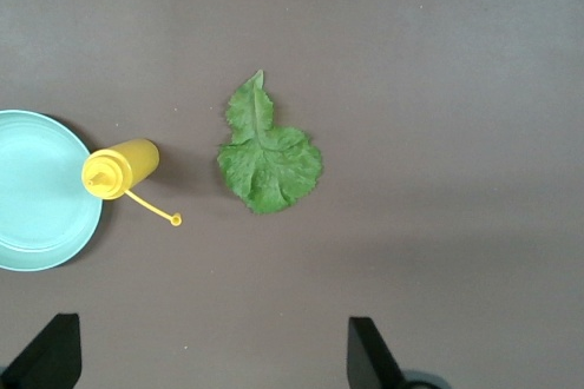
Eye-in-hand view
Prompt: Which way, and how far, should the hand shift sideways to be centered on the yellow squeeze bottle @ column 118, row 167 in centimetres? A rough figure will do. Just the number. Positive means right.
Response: -10

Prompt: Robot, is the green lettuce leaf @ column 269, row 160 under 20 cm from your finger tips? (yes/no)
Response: no

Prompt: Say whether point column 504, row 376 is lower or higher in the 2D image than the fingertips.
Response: lower

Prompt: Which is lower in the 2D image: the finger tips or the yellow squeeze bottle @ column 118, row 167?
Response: the finger tips

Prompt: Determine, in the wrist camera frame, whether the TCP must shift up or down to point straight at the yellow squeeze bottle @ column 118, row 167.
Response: up

